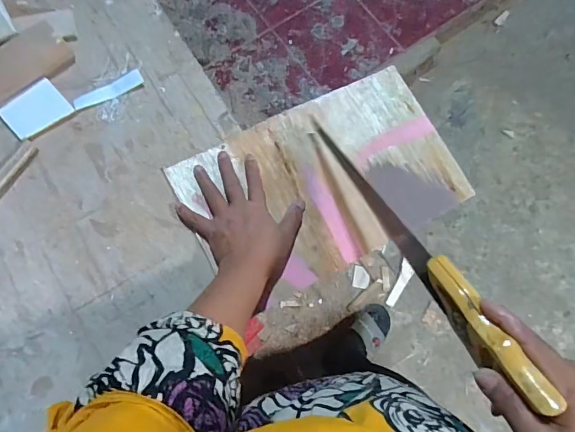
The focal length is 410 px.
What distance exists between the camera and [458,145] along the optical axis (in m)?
1.32

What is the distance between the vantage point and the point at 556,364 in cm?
28.8

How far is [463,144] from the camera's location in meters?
1.32

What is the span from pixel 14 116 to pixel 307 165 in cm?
37.8

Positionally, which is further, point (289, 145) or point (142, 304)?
point (289, 145)

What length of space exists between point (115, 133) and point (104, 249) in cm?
15.4

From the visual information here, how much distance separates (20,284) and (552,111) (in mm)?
1569

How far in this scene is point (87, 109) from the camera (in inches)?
22.03

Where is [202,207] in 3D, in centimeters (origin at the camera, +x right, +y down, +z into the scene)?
(-10.7, -1.0, 53.0)

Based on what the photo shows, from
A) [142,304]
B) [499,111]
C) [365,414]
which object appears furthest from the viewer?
[499,111]

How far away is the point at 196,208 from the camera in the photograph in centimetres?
52.8

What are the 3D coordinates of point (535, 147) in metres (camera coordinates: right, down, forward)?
(0.825, -0.229, 1.349)

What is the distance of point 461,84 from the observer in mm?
1406

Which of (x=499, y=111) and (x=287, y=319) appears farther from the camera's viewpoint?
(x=499, y=111)

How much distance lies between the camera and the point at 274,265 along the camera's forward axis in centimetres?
47.7

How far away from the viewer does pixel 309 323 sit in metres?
1.20

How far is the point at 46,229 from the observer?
51.3 cm

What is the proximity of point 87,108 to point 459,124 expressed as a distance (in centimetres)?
116.1

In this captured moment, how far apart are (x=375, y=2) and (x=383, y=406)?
130.0 centimetres

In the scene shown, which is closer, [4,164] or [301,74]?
[4,164]

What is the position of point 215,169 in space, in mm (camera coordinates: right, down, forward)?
(-94, -61, 544)

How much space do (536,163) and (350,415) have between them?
1.32 m

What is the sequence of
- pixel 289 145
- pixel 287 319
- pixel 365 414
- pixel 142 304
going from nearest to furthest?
pixel 365 414, pixel 142 304, pixel 289 145, pixel 287 319
